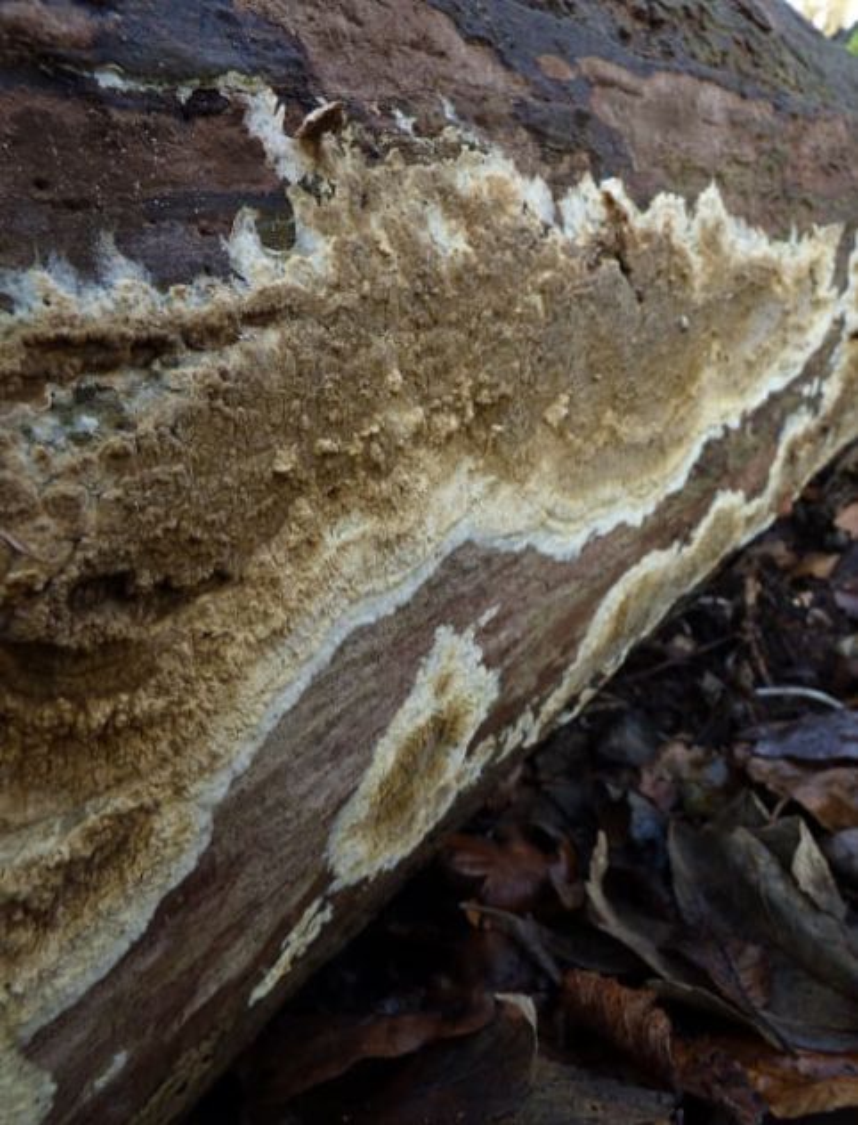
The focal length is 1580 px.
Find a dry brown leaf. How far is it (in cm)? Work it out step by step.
Location: (344, 1047)
Edge pixels: (250, 1076), (493, 1006)
Size in the image = sqrt((493 - 250)^2 + (1076 - 1006)^2) = 253 px
Physical size: about 7.5 cm
Depth = focal length * physical size / size in the image = 1580 * 7.5 / 253 = 46.8 cm
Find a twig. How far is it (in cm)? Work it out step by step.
Location: (800, 695)
Edge pixels: (755, 689), (842, 704)
Size in the image = sqrt((842 - 755)^2 + (704 - 689)^2) = 88 px
Physical size: about 3.7 cm
Depth = focal length * physical size / size in the image = 1580 * 3.7 / 88 = 66.4 cm
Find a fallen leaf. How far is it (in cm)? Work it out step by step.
Location: (440, 1079)
Edge pixels: (298, 1120), (534, 1049)
Size in the image = sqrt((534 - 298)^2 + (1120 - 1049)^2) = 246 px
Physical size: about 7.1 cm
Depth = focal length * physical size / size in the image = 1580 * 7.1 / 246 = 45.6 cm
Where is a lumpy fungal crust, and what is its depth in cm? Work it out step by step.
Location: (417, 762)
Edge pixels: (348, 885), (477, 647)
Size in the image = sqrt((477 - 348)^2 + (885 - 647)^2) = 271 px
Physical size: about 7.9 cm
Depth = focal length * physical size / size in the image = 1580 * 7.9 / 271 = 46.1 cm
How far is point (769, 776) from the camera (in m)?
0.603
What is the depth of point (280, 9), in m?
0.365
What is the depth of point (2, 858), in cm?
34.8
